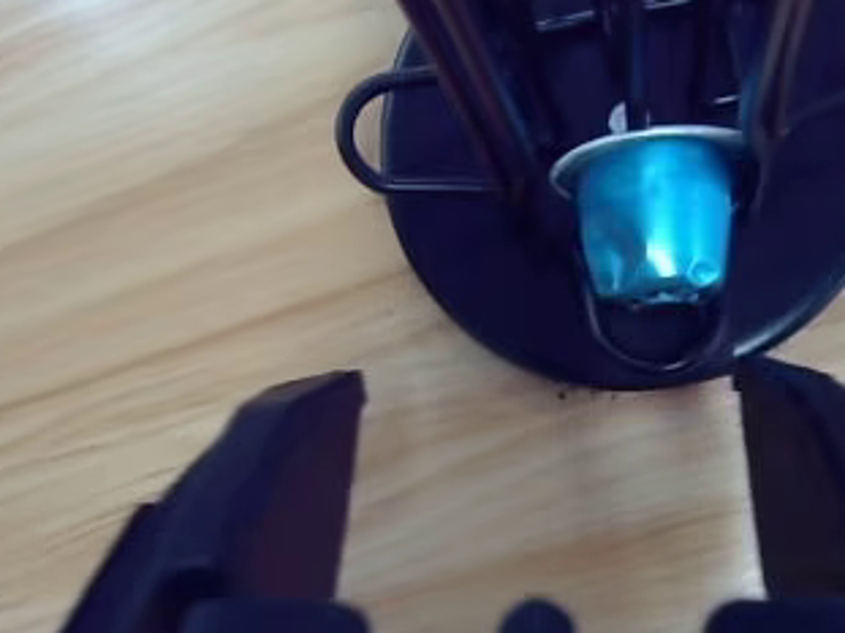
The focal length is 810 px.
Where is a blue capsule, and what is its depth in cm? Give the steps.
Position in the image: (656, 218)
Edges: (648, 129), (648, 305)
Size in pixels = 305 − 129 = 176 px
Actual size ≈ 3.0 cm
Distance from the camera = focal length × actual size ÷ size in pixels = 810 × 3.0 ÷ 176 = 13.8 cm
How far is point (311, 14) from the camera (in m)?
0.193
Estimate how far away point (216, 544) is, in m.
0.076
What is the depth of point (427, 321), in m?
0.183
